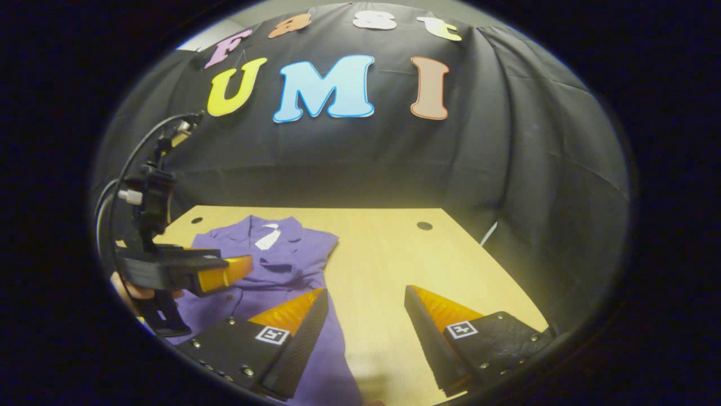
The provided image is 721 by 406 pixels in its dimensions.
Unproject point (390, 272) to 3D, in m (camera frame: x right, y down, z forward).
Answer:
(0.061, 0.157, 0.365)

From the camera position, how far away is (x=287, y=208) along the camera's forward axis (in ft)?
2.137

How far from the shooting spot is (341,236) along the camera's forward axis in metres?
0.493

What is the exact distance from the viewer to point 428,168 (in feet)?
2.078

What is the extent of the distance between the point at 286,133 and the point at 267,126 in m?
0.091

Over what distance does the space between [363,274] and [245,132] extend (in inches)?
27.64

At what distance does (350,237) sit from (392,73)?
25.21 inches

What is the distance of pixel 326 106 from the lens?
0.514m

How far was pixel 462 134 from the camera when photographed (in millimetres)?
560

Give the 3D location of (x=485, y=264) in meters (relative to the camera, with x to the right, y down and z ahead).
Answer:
(0.315, 0.165, 0.363)

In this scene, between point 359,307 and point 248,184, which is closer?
point 359,307

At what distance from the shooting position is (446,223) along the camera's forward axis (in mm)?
575

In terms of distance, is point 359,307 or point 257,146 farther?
point 257,146

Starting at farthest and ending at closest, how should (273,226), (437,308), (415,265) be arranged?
(273,226) > (415,265) > (437,308)

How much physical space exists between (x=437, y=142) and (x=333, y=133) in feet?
1.245

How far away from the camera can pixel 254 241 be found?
0.440 metres

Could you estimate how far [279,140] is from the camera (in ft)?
1.847

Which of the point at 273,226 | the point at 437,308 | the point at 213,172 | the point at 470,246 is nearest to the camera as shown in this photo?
the point at 437,308

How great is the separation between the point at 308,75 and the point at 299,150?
33.3cm

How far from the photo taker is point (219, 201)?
0.647m

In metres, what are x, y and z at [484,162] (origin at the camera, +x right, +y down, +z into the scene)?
(0.476, -0.200, 0.569)

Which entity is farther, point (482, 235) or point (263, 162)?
point (482, 235)

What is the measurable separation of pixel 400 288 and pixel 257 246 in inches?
14.85
